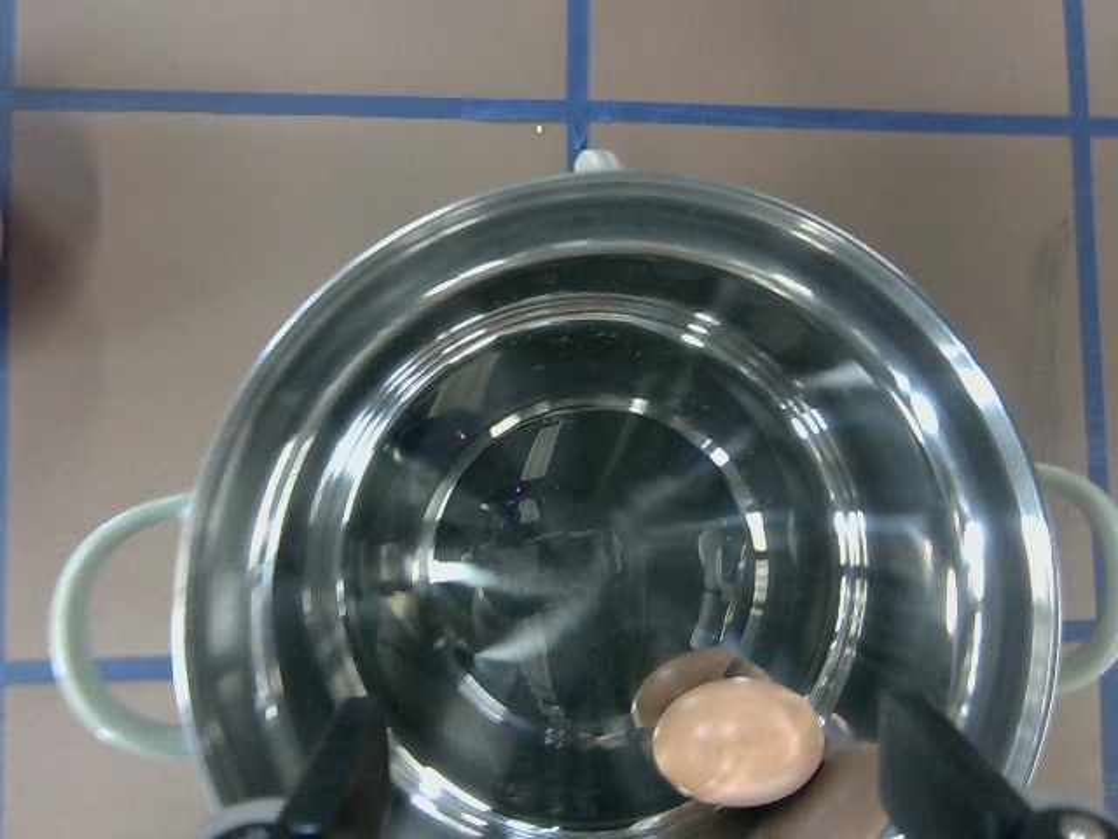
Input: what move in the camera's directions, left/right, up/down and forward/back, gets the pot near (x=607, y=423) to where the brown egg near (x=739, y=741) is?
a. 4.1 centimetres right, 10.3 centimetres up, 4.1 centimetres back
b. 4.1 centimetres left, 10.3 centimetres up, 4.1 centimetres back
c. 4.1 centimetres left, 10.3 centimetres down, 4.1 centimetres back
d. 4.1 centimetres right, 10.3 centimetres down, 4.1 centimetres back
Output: d
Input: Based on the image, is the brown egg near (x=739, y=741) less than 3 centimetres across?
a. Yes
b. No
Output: b
